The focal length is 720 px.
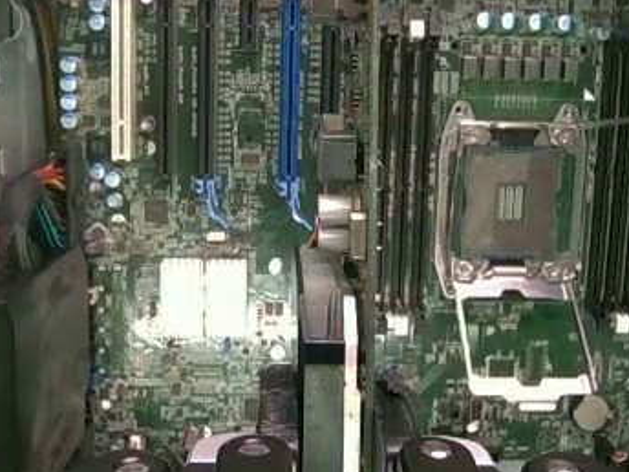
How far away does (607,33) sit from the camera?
0.354 meters

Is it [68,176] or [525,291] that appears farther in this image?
[525,291]

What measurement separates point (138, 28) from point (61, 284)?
0.130 metres

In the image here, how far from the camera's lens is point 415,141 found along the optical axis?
366mm

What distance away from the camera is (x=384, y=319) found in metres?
0.380

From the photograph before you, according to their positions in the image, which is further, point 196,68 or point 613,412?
point 613,412

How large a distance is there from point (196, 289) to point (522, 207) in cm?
17.4

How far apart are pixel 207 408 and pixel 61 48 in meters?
0.202

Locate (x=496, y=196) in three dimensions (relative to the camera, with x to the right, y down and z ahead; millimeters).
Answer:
(94, -21, 374)

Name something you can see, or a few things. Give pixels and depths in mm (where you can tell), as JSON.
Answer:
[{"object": "motherboard", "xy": [192, 70], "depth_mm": 354}, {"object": "gpu", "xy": [333, 425]}]

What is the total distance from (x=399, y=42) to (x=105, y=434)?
0.257 meters

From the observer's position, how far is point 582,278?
38.6 cm

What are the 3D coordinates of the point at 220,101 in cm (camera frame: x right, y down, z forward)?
(-4.8, -6.8, 35.8)

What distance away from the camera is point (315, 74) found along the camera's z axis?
356 mm

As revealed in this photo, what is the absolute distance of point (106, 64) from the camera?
0.349 m

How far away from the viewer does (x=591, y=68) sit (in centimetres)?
36.4

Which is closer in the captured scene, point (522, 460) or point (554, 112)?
point (554, 112)

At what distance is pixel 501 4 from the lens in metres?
0.355
